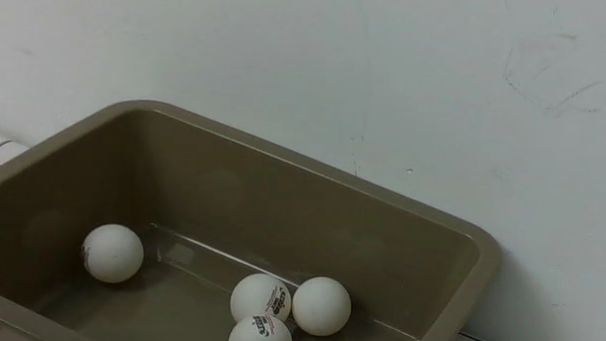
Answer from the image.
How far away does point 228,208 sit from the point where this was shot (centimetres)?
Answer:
66.4 cm.
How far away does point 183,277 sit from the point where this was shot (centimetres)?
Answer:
65.0 cm.
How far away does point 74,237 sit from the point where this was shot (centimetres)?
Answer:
64.0 cm.
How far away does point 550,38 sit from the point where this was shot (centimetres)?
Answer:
49.4 cm.
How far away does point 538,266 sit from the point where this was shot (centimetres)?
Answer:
56.7 cm.
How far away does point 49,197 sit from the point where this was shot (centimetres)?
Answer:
61.4 cm.
